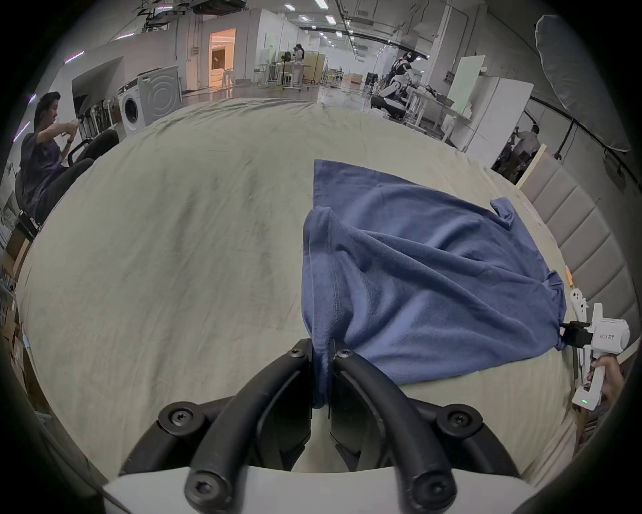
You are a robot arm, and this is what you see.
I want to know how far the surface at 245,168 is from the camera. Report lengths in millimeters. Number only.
262

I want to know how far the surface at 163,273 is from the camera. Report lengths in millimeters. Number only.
148

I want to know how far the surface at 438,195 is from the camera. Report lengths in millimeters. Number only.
276

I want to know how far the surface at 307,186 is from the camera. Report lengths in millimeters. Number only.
253

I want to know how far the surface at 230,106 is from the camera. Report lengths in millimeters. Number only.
528

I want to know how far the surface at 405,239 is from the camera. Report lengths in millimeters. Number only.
192

